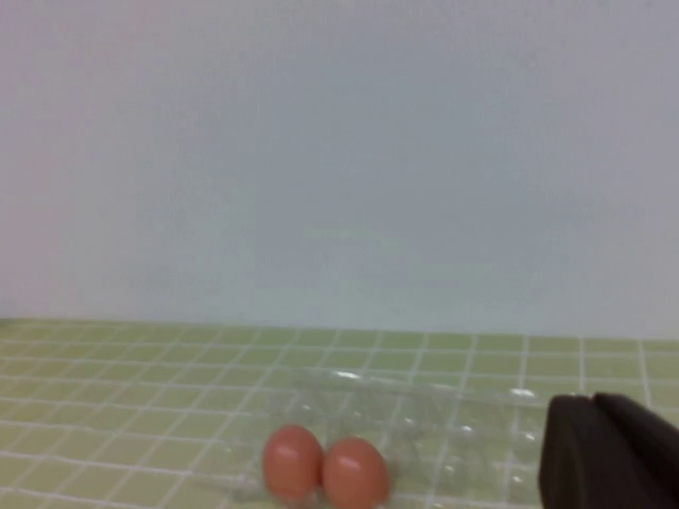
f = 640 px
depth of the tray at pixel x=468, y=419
0.505 m

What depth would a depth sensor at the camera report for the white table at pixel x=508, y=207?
I can't find the white table in this picture.

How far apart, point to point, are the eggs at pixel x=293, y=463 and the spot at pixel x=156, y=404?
0.203 m

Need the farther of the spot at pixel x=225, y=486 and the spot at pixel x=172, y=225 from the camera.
the spot at pixel x=172, y=225

